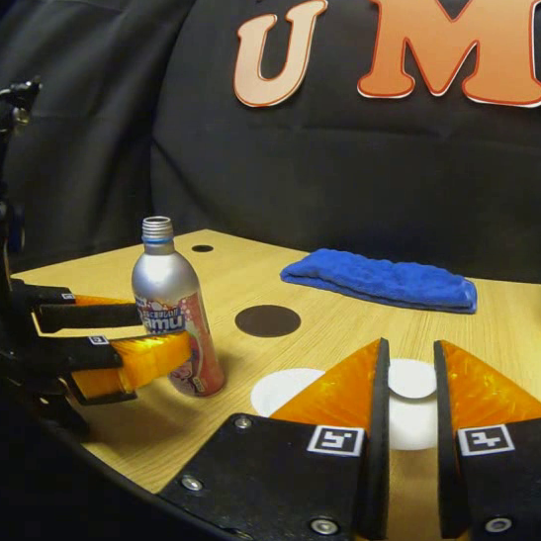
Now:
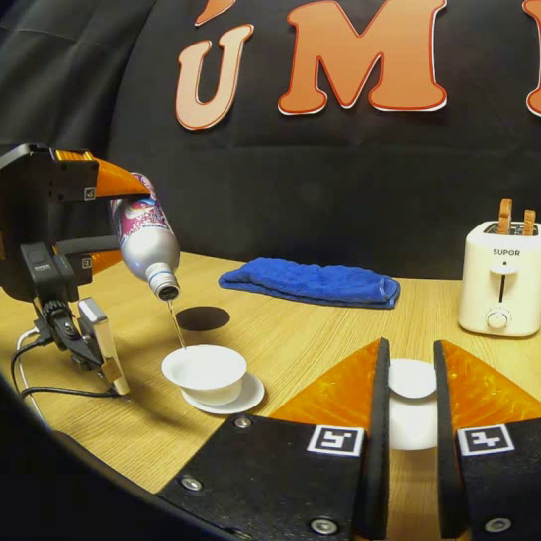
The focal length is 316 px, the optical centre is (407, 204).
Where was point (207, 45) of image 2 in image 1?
[271, 19]
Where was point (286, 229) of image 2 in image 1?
[357, 220]
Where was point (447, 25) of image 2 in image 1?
out of view
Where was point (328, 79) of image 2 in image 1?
[417, 63]
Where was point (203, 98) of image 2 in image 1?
[266, 74]
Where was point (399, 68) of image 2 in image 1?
[496, 59]
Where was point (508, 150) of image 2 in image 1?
out of view
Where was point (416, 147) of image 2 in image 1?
[510, 144]
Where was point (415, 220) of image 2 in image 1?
[501, 220]
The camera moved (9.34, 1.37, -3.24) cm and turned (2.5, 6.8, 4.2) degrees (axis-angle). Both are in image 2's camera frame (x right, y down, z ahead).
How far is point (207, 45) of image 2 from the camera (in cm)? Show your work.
Match in image 1: (271, 19)
Lens distortion: too large to triangulate
Depth by eye ≈ 66.0 cm
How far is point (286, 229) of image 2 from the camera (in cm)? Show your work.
Match in image 1: (357, 220)
Lens distortion: too large to triangulate
Depth by eye ≈ 67.5 cm
